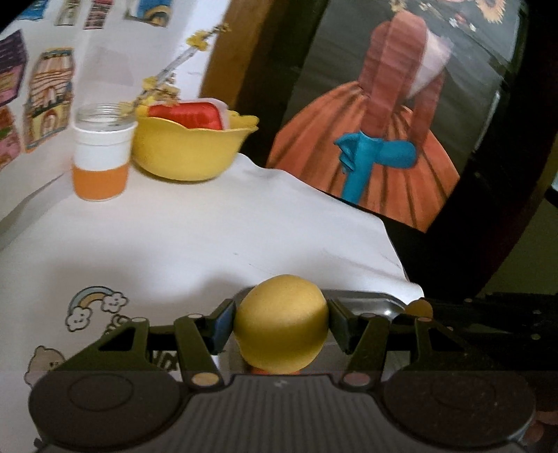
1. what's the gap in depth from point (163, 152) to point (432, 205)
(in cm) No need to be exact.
47 cm, approximately.
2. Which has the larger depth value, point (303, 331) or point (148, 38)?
Point (148, 38), I'd say.
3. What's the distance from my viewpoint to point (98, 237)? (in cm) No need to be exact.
Roughly 22 cm.
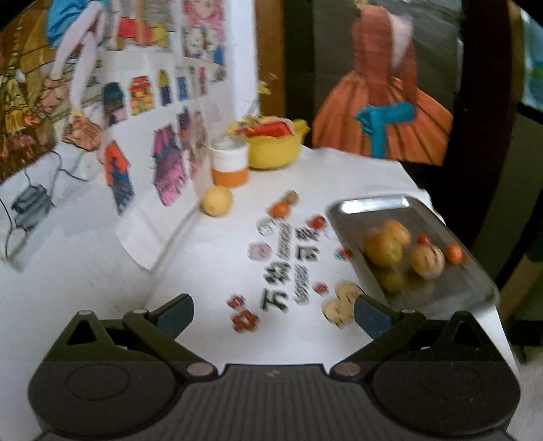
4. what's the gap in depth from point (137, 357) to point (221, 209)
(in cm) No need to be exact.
38 cm, approximately.
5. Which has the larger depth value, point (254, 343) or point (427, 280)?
Point (427, 280), I'd say.
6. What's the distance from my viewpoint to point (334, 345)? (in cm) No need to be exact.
Roughly 25 cm.
